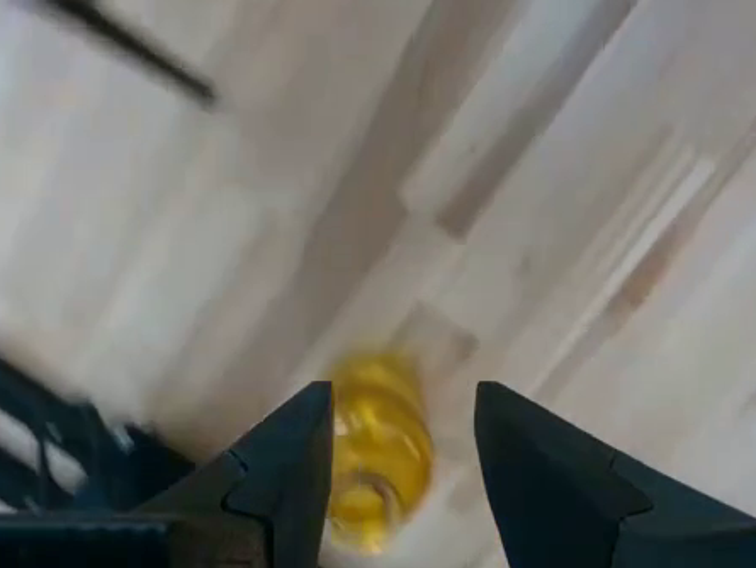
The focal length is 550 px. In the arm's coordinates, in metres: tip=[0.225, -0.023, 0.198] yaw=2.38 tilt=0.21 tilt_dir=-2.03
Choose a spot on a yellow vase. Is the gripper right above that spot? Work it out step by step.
Yellow vase: at (376, 449)
Where the gripper would land: (405, 287)
Gap right in the picture ≈ -0.014 m
Gap up in the picture ≈ -0.070 m
Picture right, in the arm's axes = (cos(yaw), sin(yaw)) = (cos(2.38), sin(2.38)) = (-0.724, 0.690)
Picture up, in the arm's axes = (-sin(yaw), cos(yaw)) = (-0.690, -0.724)
Move = gap right * picture right + gap up * picture up = -0.014 * (-0.724, 0.690) + (-0.070) * (-0.690, -0.724) = (0.058, 0.041) m
New position = tip + move = (0.225, -0.023) + (0.058, 0.041) = (0.283, 0.018) m
Distance to move = sqrt(0.058^2 + 0.041^2) = 0.071 m
Lined up (within 0.02 m)? 0.071 >= 0.02, so no
